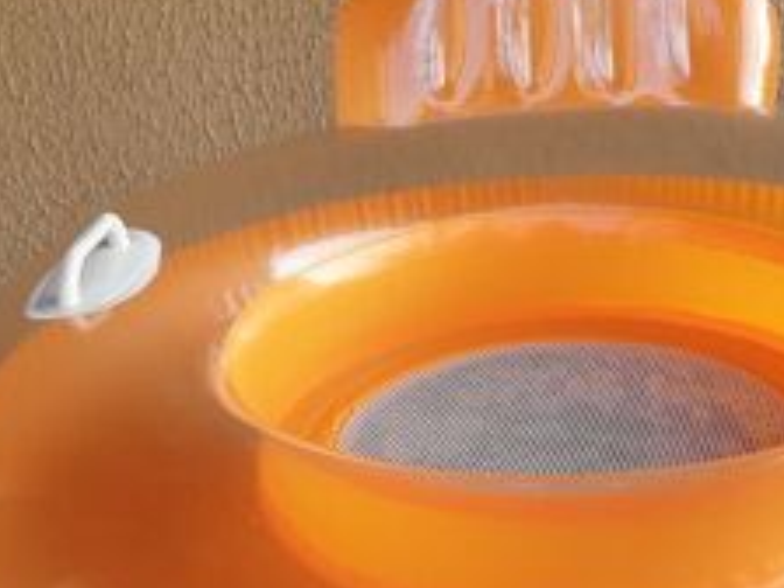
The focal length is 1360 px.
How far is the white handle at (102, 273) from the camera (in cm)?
90.3
